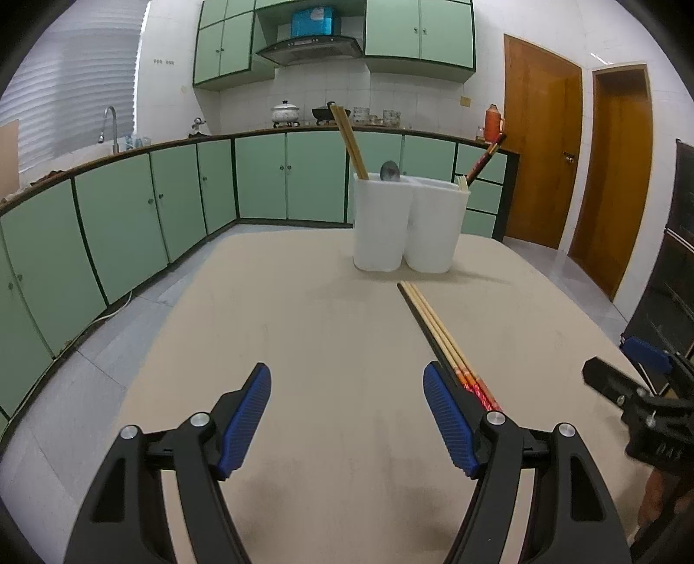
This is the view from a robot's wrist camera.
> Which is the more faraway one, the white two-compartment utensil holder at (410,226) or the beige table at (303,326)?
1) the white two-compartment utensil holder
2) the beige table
1) the white two-compartment utensil holder
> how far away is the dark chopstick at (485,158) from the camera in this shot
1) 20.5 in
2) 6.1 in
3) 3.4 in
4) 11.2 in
4) 11.2 in
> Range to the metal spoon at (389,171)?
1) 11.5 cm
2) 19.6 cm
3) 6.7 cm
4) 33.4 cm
4) 33.4 cm
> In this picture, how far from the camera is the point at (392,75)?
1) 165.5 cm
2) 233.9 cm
1) 165.5 cm
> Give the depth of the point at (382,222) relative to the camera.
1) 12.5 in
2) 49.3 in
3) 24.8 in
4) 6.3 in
1) 12.5 in
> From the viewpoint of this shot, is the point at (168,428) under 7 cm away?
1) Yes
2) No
2) No
